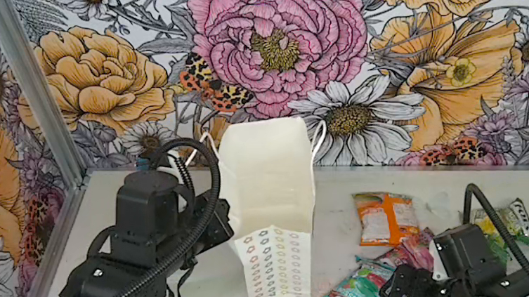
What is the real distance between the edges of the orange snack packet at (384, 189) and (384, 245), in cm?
13.3
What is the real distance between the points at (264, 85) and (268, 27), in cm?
12.8
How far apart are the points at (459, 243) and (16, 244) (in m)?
0.843
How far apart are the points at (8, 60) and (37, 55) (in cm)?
5.6
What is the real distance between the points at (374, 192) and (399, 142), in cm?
14.2
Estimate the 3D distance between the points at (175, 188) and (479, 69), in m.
0.749
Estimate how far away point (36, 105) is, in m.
1.088
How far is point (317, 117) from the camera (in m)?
1.161
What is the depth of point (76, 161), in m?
1.238
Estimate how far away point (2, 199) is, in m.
0.979
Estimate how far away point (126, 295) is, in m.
0.498
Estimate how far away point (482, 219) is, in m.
1.098
